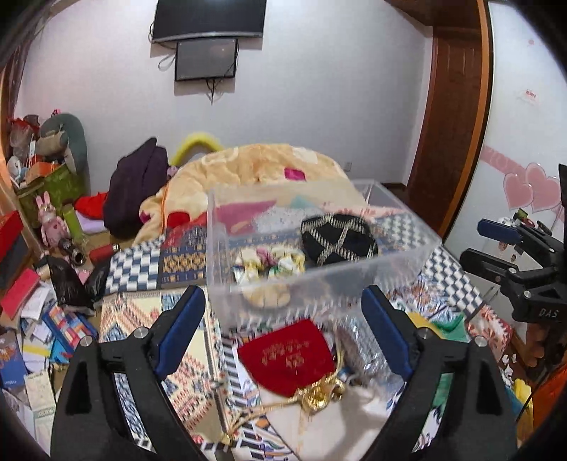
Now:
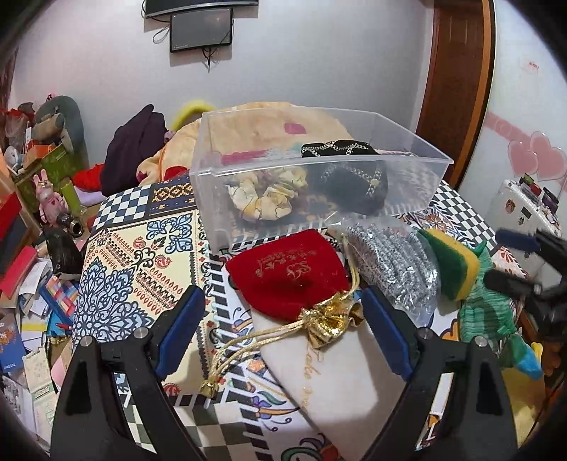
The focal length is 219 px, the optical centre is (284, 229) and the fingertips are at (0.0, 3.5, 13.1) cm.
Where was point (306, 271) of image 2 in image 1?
[300, 362]
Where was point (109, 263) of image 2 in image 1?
[128, 329]
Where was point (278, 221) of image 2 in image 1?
[279, 309]
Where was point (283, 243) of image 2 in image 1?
[283, 334]
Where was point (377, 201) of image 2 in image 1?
[367, 279]
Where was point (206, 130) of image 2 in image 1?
[214, 205]
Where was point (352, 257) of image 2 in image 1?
[340, 341]
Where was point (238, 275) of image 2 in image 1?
[247, 360]
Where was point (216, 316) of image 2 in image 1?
[230, 386]
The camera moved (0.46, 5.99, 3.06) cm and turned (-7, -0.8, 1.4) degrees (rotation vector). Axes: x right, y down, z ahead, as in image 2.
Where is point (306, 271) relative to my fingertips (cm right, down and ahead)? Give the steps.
Same point in image 1: (300, 362)
Lens distortion: too large to triangulate
Estimated depth: about 12.7 cm
Right of the camera = (x - centre x) * depth / focal length = (306 - 284) * 12.7 / 219 = 1.3 cm
Down from the camera = (y - centre y) * depth / focal length = (271 - 229) * 12.7 / 219 = 2.4 cm
From the fingertips = (right, down, depth) - fingertips = (1.3, 2.4, 12.7) - (0.0, 3.5, 13.1) = (1.3, -1.1, -0.4) cm
Between the fingers? maybe
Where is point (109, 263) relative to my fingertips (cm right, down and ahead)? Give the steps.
Same point in image 1: (128, 329)
Lens distortion: too large to triangulate
Estimated depth: about 15.8 cm
Right of the camera: about -16.8 cm
Down from the camera: about 3.3 cm
From the fingertips = (right, down, depth) - fingertips = (-16.8, 3.3, 15.8) - (0.0, 3.5, 13.1) = (-16.8, -0.2, 2.7) cm
Between the fingers? no
